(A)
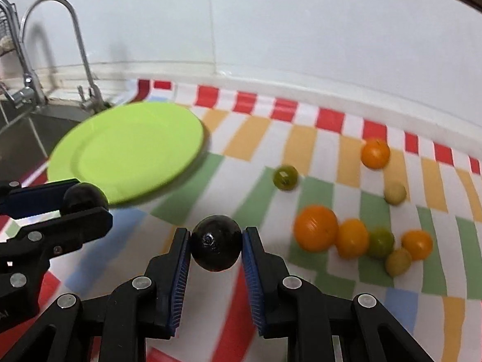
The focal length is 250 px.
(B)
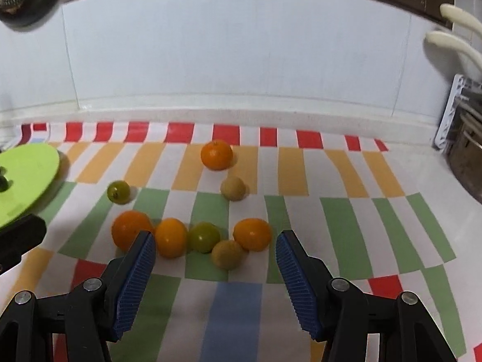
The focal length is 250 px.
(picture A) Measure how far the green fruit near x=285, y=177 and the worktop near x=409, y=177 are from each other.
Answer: roughly 0.186 m
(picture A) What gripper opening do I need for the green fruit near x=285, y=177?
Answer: That'd be about 0.028 m.
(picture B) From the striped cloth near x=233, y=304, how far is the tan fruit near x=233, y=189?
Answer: It's about 0.128 m.
